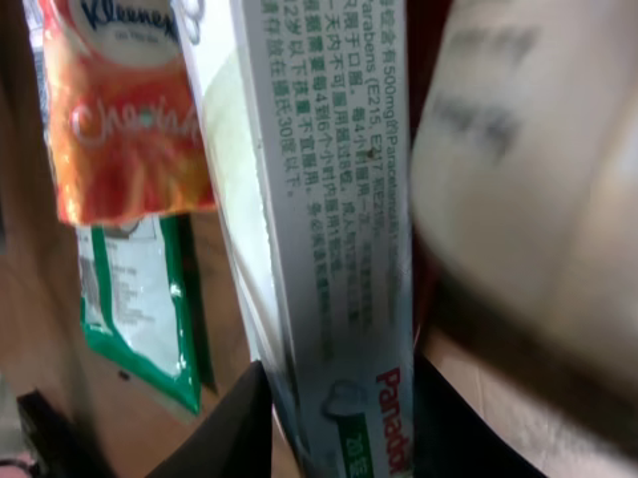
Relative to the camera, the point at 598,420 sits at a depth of 0.08 m.
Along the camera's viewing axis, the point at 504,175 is 0.08 m out.
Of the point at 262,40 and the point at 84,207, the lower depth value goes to the point at 262,40.
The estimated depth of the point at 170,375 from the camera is 0.20 m.
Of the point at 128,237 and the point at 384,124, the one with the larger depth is the point at 128,237.
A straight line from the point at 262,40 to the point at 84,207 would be 0.11 m long.
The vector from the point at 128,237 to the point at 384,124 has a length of 0.17 m.
